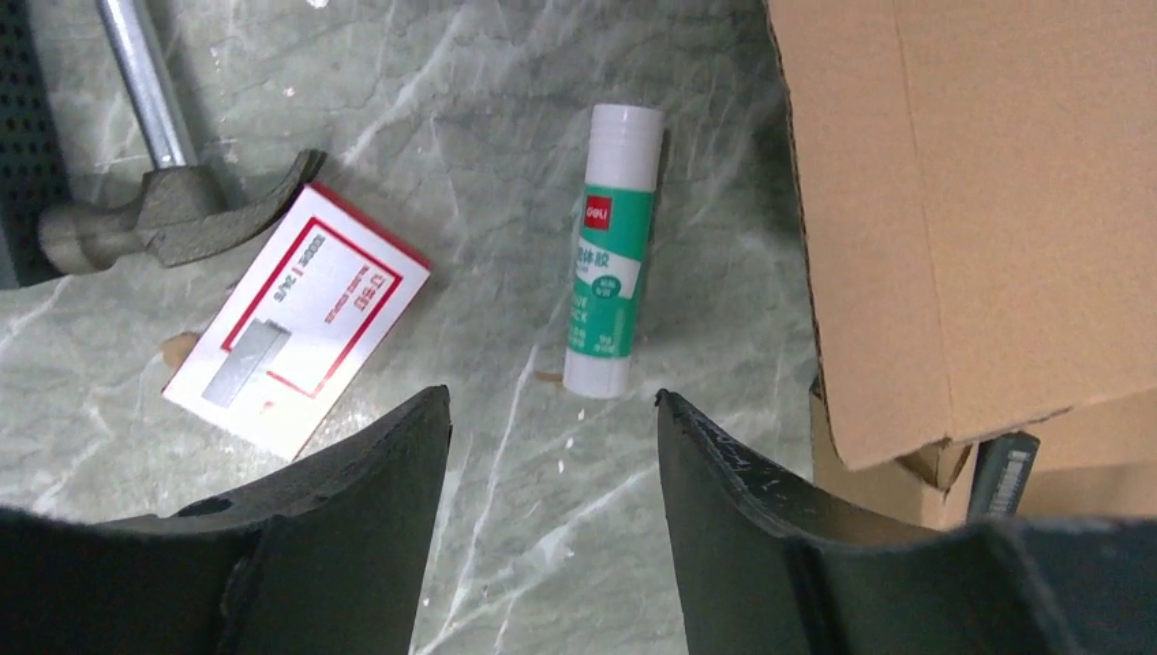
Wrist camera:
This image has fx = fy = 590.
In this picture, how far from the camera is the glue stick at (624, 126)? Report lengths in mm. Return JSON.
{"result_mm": 152}

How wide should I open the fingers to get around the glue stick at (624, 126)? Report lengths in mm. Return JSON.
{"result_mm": 18}

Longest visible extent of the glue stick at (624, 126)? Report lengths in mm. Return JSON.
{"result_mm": 80}

